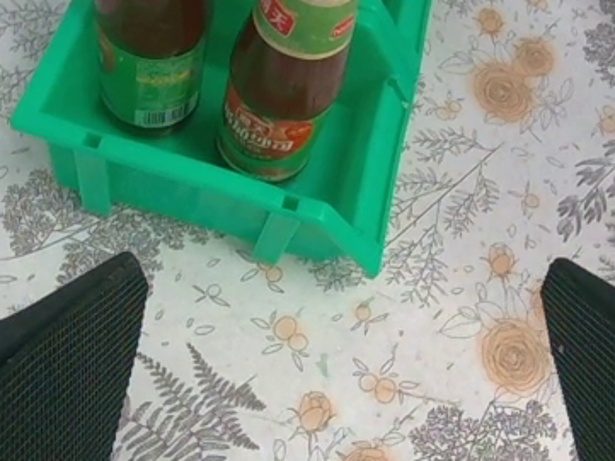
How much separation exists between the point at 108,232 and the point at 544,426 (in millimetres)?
252

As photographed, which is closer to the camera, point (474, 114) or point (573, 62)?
point (474, 114)

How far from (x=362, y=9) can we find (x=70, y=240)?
0.620ft

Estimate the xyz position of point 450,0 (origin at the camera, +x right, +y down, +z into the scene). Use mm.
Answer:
(98, -157, 485)

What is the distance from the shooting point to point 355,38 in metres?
0.378

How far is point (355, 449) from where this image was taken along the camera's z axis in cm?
37.1

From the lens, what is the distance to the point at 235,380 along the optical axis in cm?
37.2

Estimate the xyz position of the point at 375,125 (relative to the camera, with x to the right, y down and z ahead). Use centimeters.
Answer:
(3.7, -5.7, 39.0)

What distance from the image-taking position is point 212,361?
0.373m

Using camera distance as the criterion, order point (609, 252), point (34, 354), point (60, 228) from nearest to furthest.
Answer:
point (34, 354) < point (60, 228) < point (609, 252)

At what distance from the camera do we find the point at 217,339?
0.376m

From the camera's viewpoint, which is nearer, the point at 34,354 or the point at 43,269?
the point at 34,354

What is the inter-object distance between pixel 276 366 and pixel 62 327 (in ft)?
0.895

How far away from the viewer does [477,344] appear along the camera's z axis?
0.403m

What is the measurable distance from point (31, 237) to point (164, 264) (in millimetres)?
66

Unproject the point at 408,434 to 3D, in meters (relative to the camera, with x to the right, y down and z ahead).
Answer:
(0.052, 0.104, 0.379)

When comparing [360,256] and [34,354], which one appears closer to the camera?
[34,354]

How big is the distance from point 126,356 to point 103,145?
0.190m

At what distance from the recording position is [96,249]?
38.0cm

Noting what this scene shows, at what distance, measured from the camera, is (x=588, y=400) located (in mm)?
121

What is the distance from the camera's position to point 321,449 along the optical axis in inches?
14.49

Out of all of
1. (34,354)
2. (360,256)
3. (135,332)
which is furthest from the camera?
(360,256)

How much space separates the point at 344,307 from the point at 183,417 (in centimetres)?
9.9
